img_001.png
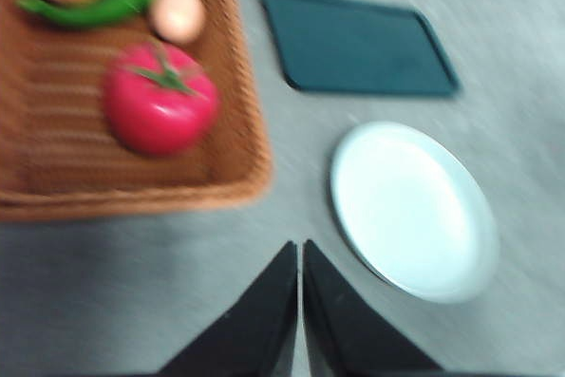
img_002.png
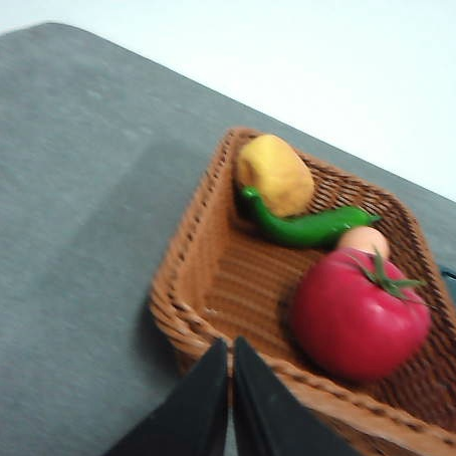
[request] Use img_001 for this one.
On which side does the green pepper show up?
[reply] left
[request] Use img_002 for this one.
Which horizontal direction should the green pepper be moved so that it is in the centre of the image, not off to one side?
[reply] left
